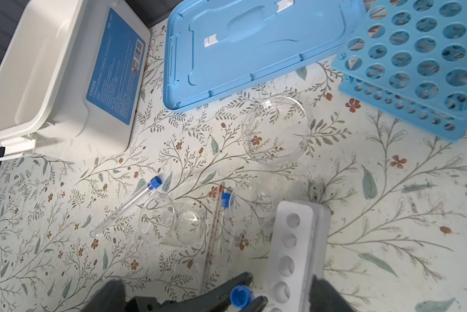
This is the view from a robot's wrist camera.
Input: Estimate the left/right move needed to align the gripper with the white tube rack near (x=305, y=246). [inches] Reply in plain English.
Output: 3.4 inches right to line up with the white tube rack near (x=305, y=246).
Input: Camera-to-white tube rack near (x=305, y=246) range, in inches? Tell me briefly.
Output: Its depth is about 10.4 inches.
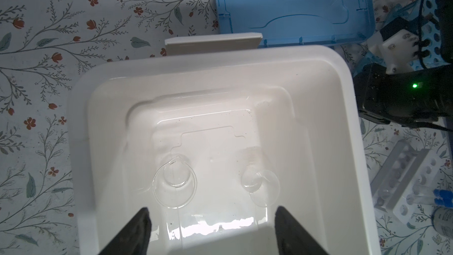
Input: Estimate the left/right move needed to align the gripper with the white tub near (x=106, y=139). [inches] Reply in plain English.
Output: 3.4 inches left to line up with the white tub near (x=106, y=139).
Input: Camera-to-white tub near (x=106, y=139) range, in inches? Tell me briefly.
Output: Its depth is about 5.5 inches.
